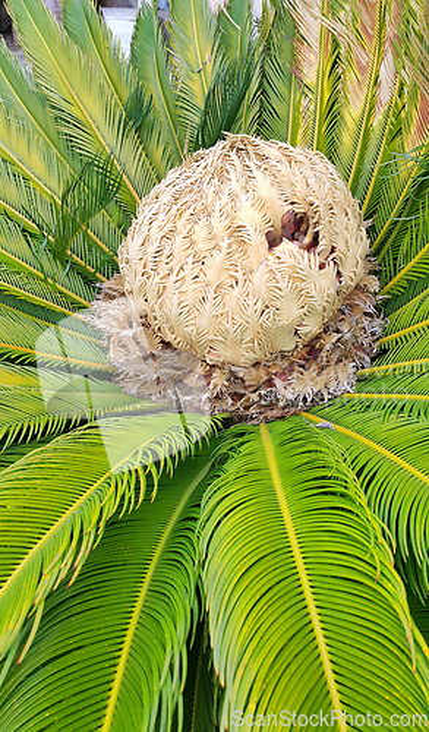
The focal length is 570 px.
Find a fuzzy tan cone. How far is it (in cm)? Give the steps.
Pixel: (243, 284)
Edges: (158, 398), (331, 164)
Apparent span = sqrt((331 - 158)**2 + (398 - 164)**2) = 291 px
Actual span ~ 37.0 cm
Distance from the camera = focal length * actual span / apparent span = 570 * 37.0 / 291 = 72.5 cm
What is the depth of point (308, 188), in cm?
72.9
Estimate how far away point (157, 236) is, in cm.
74.1
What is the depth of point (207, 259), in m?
0.70
